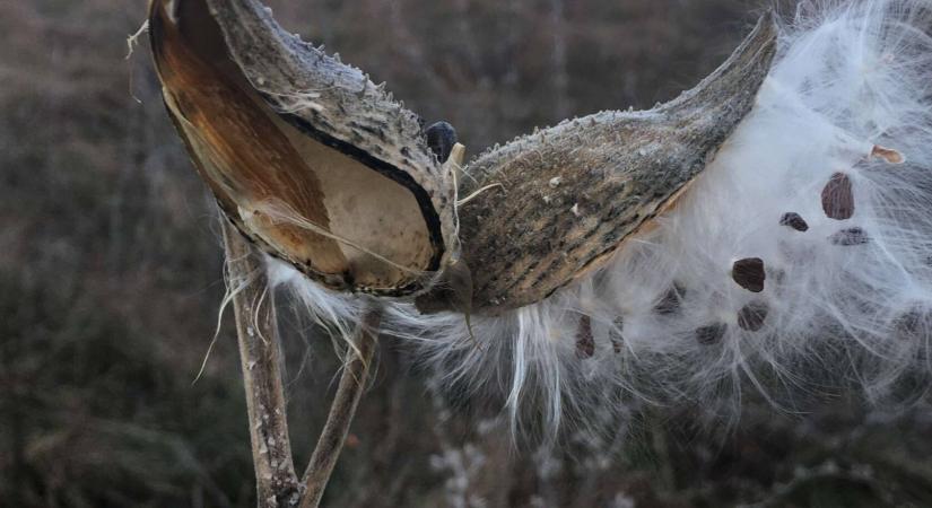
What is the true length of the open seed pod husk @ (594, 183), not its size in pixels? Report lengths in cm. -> 8.8 cm
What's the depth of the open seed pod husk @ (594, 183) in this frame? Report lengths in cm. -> 23.5 cm
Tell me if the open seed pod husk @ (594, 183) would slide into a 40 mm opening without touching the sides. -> yes
